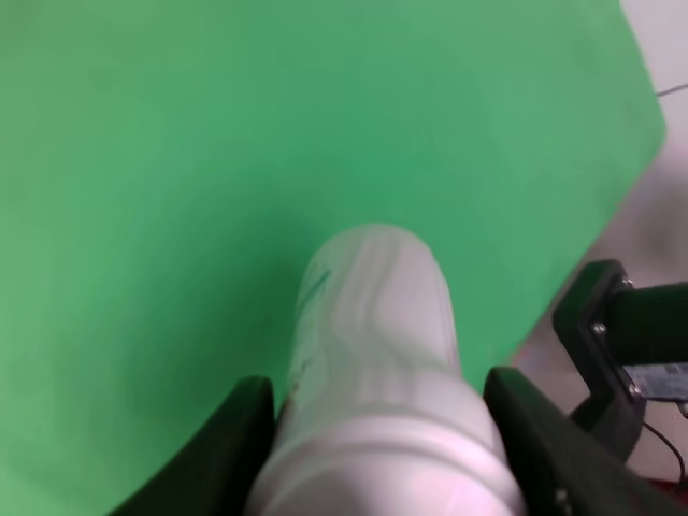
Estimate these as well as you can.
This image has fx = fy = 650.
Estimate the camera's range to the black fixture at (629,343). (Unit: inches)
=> 21.4 inches.
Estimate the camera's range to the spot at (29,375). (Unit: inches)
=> 12.7 inches.
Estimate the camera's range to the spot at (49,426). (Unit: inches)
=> 12.8 inches.
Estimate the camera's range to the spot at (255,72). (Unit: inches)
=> 16.5 inches.
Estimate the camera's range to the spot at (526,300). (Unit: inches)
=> 22.1 inches.
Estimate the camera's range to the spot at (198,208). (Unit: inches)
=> 15.2 inches.
